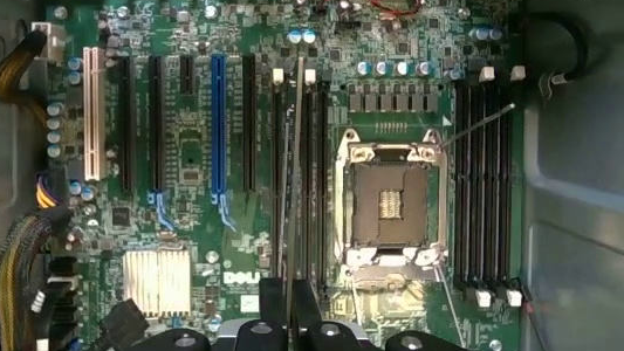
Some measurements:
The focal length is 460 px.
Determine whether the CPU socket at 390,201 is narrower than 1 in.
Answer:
No.
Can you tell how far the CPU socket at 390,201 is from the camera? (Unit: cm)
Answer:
Maybe 31 cm.
